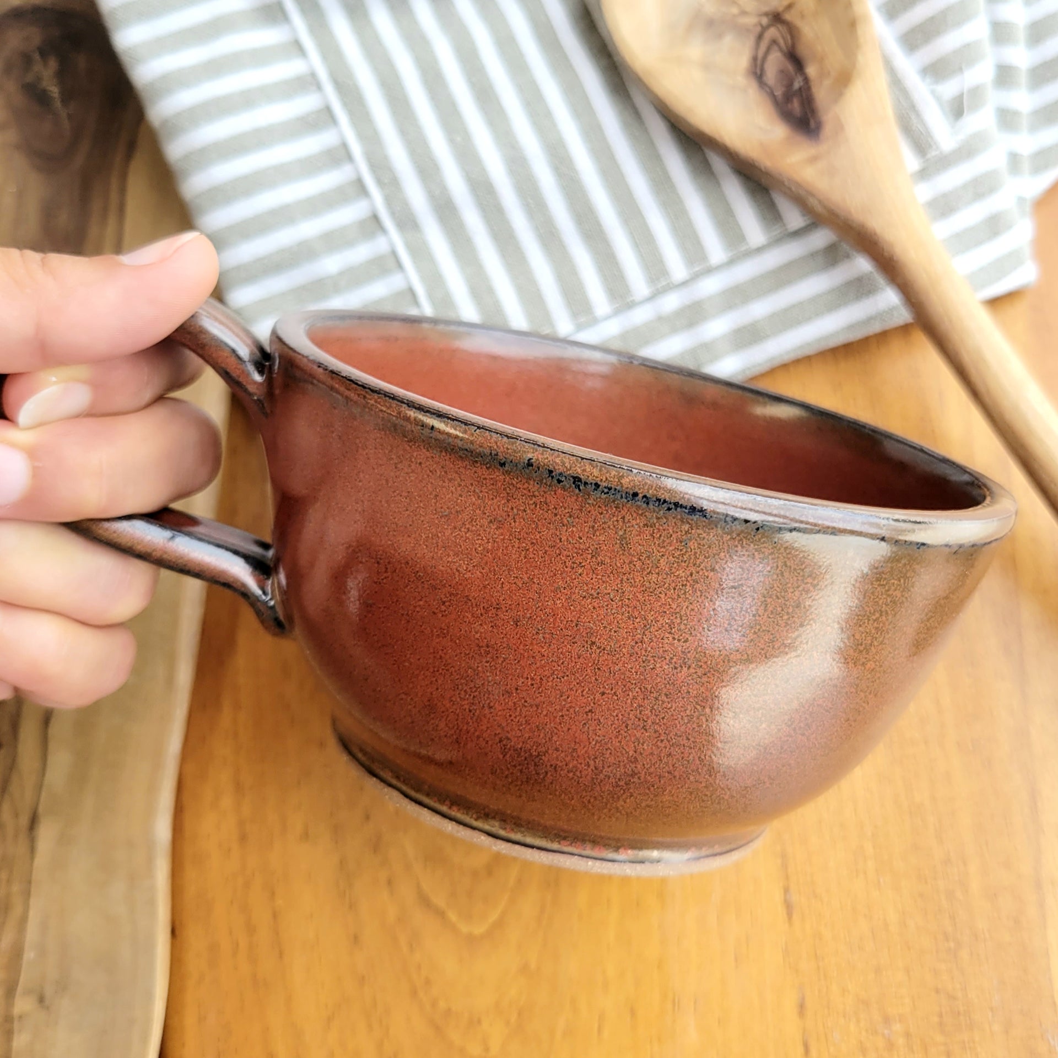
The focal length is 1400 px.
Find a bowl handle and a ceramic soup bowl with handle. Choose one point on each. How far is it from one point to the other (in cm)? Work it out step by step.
Bowl handle: at (197, 532), depth ≈ 26.7 cm
Ceramic soup bowl with handle: at (580, 577), depth ≈ 21.8 cm
Offset in the image plane ≈ 7.2 cm
Depth offset = 26.7 - 21.8 = 4.9 cm
Total distance = √(offset in the image plane² + depth offset²) = √(7.2² + 4.9²) = 8.7 cm
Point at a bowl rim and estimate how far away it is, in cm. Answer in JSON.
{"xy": [677, 484], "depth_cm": 21.1}
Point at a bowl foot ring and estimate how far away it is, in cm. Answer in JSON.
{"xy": [545, 848], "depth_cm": 25.8}
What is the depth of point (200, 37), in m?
0.32
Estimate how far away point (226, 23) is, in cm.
32.3
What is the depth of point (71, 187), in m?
0.32
